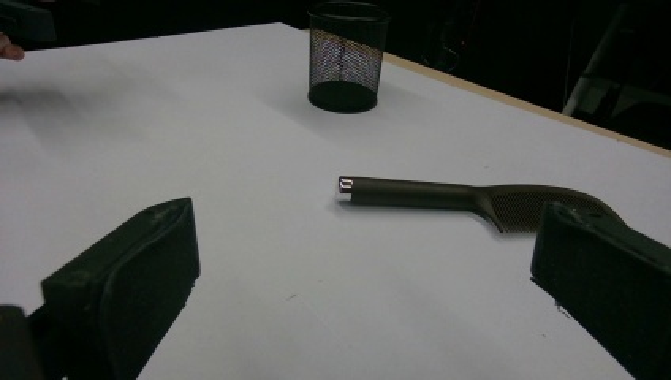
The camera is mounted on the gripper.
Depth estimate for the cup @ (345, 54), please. Around 34.4 centimeters.
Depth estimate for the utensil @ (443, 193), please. Around 25.0 centimeters.
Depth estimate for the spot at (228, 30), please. Around 62.3 centimeters.
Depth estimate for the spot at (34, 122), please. Around 32.2 centimeters.
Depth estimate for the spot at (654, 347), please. Around 6.2 centimeters.
